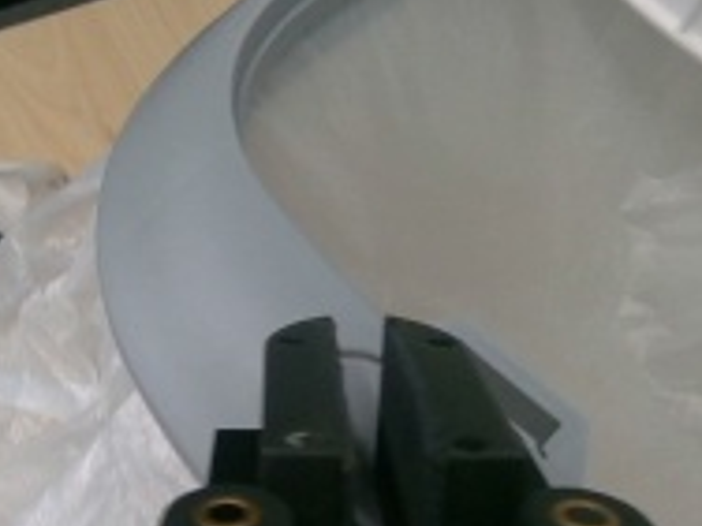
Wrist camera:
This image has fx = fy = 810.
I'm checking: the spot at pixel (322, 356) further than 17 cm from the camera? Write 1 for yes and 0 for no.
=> 0
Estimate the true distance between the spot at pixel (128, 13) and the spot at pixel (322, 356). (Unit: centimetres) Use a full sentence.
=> distance from the spot at pixel (128, 13) to the spot at pixel (322, 356) is roughly 49.1 cm
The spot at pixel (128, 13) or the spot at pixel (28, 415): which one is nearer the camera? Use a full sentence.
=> Comparing the spot at pixel (128, 13) and the spot at pixel (28, 415), the smaller distance from the camera belongs to the spot at pixel (28, 415).
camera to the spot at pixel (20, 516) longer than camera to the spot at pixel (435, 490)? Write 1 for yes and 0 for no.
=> 1
